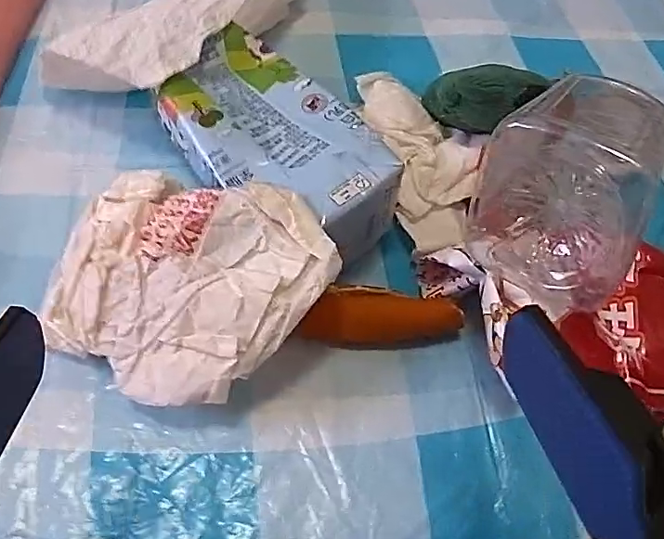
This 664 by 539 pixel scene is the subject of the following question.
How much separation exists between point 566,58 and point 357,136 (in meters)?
0.19

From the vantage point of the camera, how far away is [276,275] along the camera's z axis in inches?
6.85

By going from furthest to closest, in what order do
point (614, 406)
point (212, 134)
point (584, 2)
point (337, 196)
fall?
point (584, 2) → point (212, 134) → point (337, 196) → point (614, 406)

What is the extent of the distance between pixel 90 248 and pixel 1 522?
0.347 ft

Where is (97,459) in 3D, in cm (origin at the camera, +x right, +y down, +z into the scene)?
(-7.8, 6.9, 17.9)

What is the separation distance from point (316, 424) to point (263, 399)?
21 millimetres

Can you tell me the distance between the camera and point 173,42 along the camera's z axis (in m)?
0.23

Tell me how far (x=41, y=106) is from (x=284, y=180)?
0.14 m

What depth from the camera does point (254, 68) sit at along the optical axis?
23.8 centimetres

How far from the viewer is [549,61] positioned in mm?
314

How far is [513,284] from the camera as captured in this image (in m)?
0.19

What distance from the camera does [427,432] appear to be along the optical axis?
7.95 inches

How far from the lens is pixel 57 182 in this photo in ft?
0.76

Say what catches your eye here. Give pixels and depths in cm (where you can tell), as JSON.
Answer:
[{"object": "orange wrapper", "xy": [382, 317], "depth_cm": 20.8}, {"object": "carton", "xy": [284, 144], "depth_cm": 21.3}, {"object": "clear bottle", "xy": [572, 190]}, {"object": "tissue", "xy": [163, 32], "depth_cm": 22.6}, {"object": "desk", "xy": [461, 496], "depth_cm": 19.1}]

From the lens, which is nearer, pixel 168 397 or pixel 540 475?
pixel 168 397

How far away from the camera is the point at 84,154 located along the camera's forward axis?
0.24 m

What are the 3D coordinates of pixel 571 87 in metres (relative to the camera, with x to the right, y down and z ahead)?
(0.093, -0.065, 0.197)

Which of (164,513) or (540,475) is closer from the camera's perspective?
(164,513)
